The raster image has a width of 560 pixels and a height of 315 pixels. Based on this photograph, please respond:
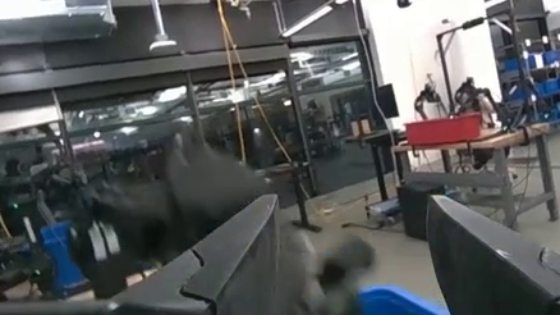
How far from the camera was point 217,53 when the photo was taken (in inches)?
210.99

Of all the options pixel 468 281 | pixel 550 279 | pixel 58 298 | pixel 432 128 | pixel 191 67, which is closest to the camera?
pixel 550 279

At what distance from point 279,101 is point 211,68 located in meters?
0.95

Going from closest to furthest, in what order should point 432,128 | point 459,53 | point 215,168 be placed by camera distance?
point 215,168 → point 432,128 → point 459,53

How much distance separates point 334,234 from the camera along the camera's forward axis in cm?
450.8

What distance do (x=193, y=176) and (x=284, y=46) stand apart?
17.976 feet

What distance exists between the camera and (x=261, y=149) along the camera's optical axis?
5465mm

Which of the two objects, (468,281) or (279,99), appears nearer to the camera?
(468,281)

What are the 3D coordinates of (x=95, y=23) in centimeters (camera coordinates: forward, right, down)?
(455.5, -193.0, -141.2)

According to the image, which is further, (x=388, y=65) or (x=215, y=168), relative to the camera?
(x=388, y=65)

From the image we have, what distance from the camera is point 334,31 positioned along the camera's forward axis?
225.52 inches

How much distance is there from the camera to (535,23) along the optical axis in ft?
17.73

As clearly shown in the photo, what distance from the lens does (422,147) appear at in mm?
3696

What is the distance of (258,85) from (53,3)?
2.38 metres

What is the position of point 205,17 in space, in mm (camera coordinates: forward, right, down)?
(5343, -933, -1775)

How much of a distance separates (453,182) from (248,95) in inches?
113.31

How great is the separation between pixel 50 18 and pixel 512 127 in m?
4.44

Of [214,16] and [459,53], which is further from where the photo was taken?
[214,16]

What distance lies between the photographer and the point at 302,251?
0.28 metres

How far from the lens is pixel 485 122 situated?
3474 mm

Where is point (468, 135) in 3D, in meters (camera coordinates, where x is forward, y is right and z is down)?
(3.354, 1.582, -0.187)

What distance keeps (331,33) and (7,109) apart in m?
3.93

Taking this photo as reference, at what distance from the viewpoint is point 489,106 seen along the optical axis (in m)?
3.48
